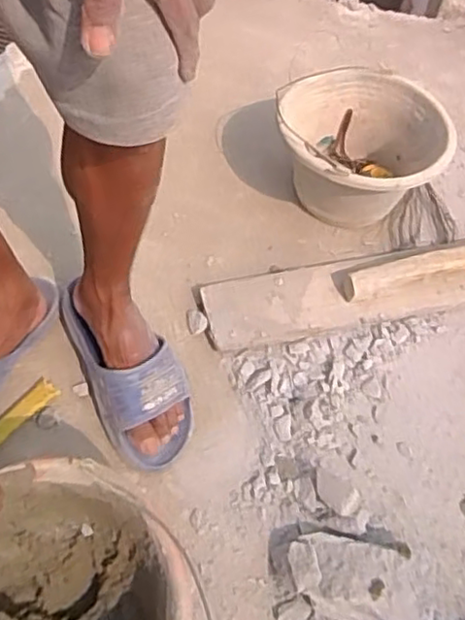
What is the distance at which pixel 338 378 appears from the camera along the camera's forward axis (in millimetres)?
891

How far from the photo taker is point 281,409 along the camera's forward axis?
2.798ft

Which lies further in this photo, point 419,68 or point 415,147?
point 419,68

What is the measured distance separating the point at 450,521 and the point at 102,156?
0.600 m

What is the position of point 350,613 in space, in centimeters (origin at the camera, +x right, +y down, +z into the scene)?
(11.9, 30.8, 72.0)

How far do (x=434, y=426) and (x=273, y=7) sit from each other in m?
0.926

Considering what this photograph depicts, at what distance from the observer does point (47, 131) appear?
1.072 m

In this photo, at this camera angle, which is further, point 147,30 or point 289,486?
point 289,486

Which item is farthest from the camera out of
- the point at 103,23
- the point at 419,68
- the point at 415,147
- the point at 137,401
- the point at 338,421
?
the point at 419,68

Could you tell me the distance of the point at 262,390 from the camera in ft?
2.840

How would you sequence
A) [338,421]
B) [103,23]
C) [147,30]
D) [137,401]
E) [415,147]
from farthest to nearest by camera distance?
1. [415,147]
2. [338,421]
3. [137,401]
4. [147,30]
5. [103,23]

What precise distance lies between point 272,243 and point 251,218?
58mm

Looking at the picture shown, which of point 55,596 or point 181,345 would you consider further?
point 181,345

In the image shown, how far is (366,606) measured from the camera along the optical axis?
720 mm

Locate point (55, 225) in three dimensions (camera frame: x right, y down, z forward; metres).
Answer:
(-0.287, -0.138, 1.022)

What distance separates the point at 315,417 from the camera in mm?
851

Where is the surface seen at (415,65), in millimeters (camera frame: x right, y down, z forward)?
(370, -494, 1281)

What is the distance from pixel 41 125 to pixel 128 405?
0.565m

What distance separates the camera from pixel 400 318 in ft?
3.118

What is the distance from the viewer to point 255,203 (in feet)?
3.440

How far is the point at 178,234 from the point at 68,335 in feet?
0.780

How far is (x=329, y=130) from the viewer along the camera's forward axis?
107.1cm

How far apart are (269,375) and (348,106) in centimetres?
47.2
